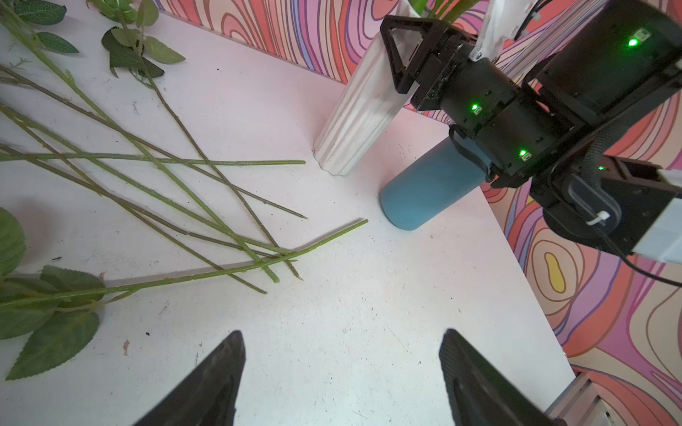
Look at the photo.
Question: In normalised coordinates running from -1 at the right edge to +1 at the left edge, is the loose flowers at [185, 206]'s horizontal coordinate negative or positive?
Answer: Positive

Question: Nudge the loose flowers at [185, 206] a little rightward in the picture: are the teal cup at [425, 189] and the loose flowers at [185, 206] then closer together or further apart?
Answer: Closer together

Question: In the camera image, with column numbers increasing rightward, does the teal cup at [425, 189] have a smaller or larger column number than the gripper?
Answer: Larger

